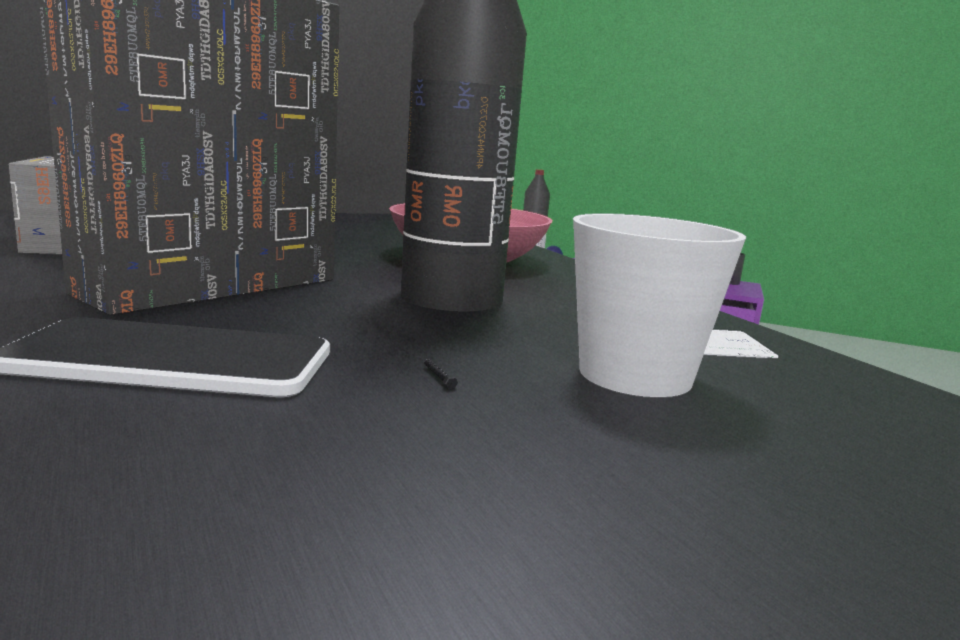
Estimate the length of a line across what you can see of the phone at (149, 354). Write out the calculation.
True span: about 14.6 cm
Edge pixels: (10, 343), (317, 368)
Span in pixels = sqrt((317 - 10)^2 + (368 - 343)^2) = 308 px
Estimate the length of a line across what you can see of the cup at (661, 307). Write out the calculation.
True span: about 6.9 cm
Edge pixels: (577, 299), (717, 313)
Span in pixels = sqrt((717 - 577)^2 + (313 - 299)^2) = 141 px
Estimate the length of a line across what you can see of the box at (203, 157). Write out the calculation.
True span: about 17.6 cm
Edge pixels: (54, 157), (335, 157)
Span in pixels = 335 - 54 = 281 px
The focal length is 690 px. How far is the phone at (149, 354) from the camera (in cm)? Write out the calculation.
Distance from the camera = focal length * true span / span in pixels = 690 * 14.6 / 308 = 32.7 cm
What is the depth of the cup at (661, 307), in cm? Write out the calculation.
Distance from the camera = focal length * true span / span in pixels = 690 * 6.9 / 141 = 33.8 cm
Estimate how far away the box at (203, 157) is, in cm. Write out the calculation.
Distance from the camera = focal length * true span / span in pixels = 690 * 17.6 / 281 = 43.2 cm
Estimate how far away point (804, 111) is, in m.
3.357
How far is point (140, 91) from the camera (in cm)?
39.2
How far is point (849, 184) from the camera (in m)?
3.368
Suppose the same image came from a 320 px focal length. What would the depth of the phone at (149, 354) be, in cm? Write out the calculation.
Distance from the camera = focal length * true span / span in pixels = 320 * 14.6 / 308 = 15.2 cm
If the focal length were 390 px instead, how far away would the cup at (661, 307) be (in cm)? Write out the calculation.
Distance from the camera = focal length * true span / span in pixels = 390 * 6.9 / 141 = 19.1 cm
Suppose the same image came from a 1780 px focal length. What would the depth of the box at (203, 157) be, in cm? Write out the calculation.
Distance from the camera = focal length * true span / span in pixels = 1780 * 17.6 / 281 = 111.5 cm
